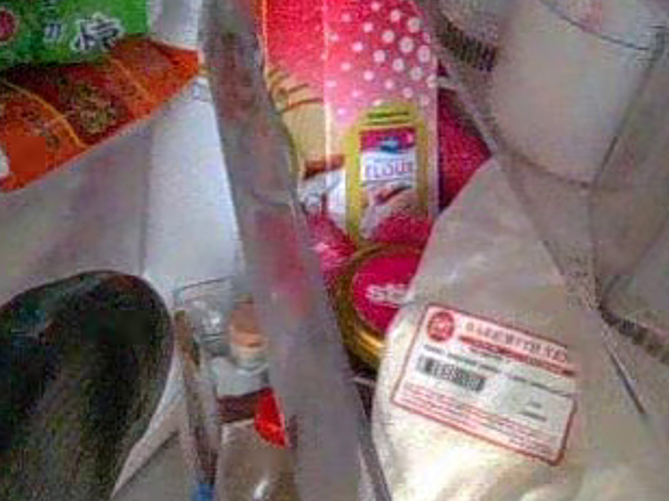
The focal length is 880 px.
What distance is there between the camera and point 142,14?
2.274ft

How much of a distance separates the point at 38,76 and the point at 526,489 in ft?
1.676

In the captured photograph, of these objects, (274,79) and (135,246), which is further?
(135,246)

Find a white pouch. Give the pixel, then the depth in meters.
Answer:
(524, 413), 0.271 meters

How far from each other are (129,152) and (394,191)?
1.540ft

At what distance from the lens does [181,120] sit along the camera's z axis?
0.781 meters

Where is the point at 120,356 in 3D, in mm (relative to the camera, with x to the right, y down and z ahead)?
(-22, 11, 91)

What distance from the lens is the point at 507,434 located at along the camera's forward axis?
27.1 cm

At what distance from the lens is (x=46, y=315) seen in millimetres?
83

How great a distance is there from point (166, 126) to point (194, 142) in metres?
0.028

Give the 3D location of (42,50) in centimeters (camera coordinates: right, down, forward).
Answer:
(-21.0, -14.4, 63.5)

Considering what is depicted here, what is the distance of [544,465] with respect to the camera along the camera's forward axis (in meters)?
0.267

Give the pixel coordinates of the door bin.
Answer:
(294, 371)

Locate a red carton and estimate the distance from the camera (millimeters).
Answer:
[372, 44], 359 millimeters

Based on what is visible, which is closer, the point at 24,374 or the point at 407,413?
the point at 24,374

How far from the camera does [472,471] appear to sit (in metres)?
0.273

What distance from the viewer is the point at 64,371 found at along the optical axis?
0.253 ft

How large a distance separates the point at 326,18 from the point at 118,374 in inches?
11.36

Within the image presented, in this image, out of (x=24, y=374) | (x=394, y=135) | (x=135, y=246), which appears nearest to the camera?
(x=24, y=374)

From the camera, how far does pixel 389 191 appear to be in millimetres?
367
